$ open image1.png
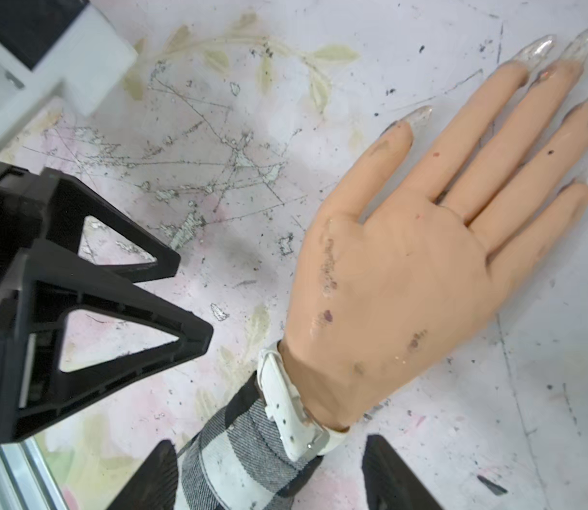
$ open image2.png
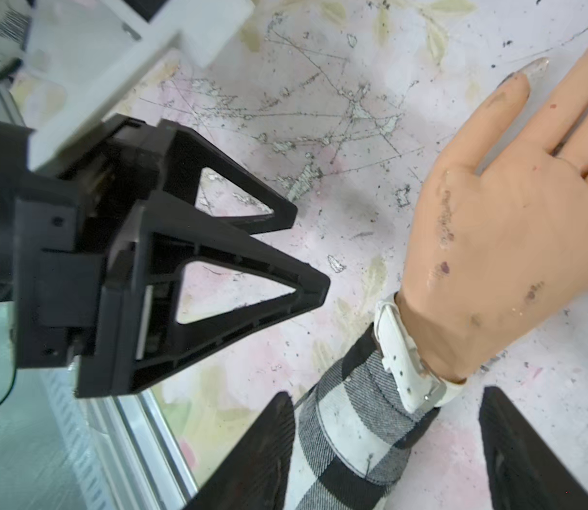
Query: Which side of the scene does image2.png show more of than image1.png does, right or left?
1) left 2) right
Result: 1)
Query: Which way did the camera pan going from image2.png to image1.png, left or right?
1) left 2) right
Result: 2)
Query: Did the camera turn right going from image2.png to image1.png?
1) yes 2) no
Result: 1)
